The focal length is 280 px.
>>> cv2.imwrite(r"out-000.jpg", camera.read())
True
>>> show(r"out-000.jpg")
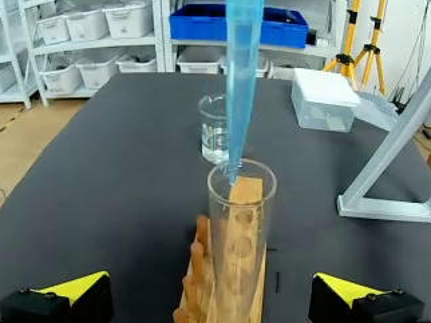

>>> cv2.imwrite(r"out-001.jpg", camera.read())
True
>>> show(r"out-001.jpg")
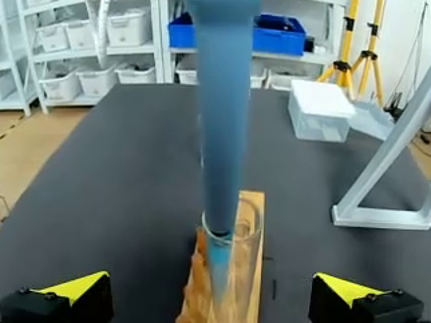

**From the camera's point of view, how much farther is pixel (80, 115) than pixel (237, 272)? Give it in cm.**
201.6

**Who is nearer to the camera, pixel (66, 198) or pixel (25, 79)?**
pixel (66, 198)

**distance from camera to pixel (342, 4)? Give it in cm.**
140.5

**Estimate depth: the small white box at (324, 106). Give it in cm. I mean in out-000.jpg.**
44.8

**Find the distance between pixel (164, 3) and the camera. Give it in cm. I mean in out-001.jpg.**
155.3

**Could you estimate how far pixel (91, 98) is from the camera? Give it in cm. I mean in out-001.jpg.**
208.3

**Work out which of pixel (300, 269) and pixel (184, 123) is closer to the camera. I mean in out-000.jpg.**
pixel (300, 269)

